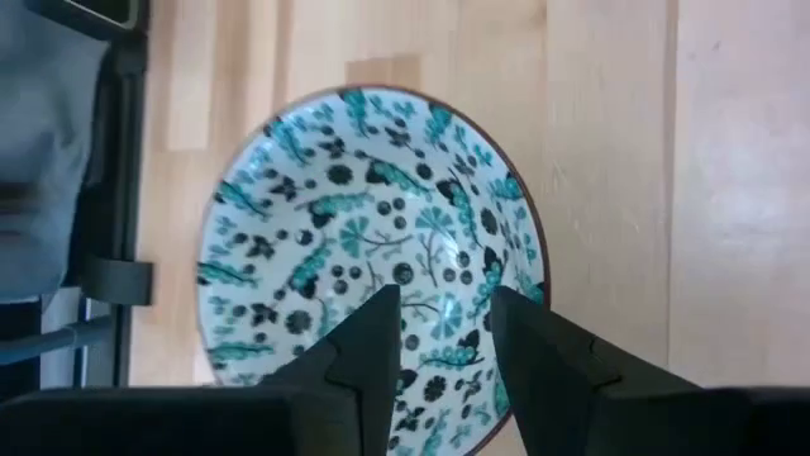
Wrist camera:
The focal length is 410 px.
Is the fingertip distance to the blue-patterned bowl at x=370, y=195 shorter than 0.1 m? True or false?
True.
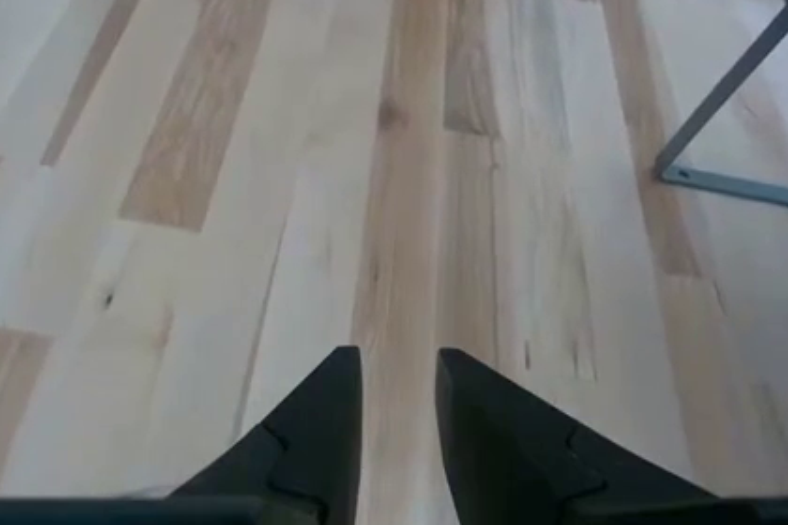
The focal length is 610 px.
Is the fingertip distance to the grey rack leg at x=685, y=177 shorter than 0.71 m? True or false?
True.
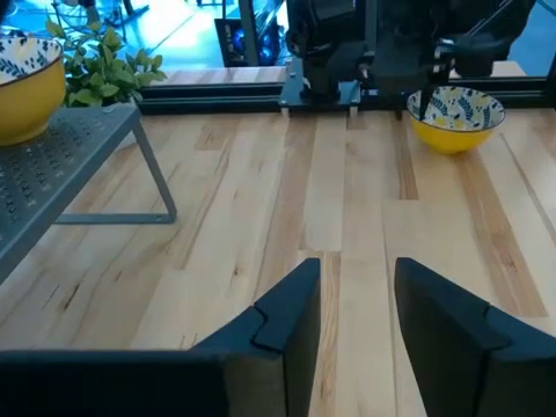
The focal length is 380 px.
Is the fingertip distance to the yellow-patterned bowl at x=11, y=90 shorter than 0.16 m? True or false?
False.
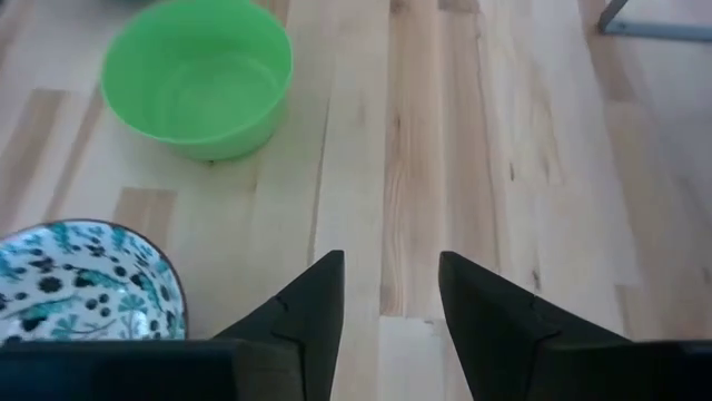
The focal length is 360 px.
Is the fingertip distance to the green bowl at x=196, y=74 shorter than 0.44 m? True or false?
True.
